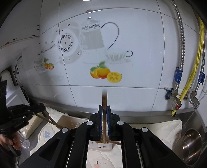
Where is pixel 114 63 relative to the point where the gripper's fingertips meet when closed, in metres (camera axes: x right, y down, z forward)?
(0.030, -0.105, 0.091)

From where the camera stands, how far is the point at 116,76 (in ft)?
0.78

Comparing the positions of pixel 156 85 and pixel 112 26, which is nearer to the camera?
pixel 112 26

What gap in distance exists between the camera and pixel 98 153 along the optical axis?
0.789 ft

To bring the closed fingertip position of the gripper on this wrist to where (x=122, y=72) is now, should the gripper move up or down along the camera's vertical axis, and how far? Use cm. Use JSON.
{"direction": "up", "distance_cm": 8.3}

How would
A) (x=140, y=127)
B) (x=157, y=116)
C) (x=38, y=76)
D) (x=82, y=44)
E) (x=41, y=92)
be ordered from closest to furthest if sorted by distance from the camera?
(x=82, y=44), (x=157, y=116), (x=140, y=127), (x=38, y=76), (x=41, y=92)

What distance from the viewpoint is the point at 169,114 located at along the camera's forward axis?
0.776 feet

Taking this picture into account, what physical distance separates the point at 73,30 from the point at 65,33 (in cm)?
3.2

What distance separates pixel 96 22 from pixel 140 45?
13.6 centimetres

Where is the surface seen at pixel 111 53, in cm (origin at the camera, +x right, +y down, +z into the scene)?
(2.2, -9.5, 20.7)

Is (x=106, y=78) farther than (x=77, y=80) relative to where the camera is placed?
No

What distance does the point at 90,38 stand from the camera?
194 millimetres

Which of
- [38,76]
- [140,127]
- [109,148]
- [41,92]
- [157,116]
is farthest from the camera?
[41,92]

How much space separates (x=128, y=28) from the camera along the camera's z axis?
15.8 cm

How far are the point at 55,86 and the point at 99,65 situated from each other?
23.5cm

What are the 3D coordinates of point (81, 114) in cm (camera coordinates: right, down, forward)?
(-9.9, 12.0, 33.0)

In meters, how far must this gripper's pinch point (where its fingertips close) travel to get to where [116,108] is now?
0.19

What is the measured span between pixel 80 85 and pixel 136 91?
0.20 metres

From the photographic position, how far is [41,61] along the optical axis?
26.6 cm

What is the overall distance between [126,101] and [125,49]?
6.90 inches

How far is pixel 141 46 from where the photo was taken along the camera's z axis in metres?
0.18

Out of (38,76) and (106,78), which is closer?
(106,78)

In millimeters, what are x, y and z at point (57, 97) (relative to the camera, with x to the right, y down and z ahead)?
(-240, 51, 360)

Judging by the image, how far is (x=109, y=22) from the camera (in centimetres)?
16.0

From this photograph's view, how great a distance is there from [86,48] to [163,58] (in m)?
0.23

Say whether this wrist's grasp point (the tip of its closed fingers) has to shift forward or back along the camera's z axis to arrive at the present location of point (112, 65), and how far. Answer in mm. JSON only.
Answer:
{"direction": "forward", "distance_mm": 95}

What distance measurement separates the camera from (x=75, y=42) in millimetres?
206
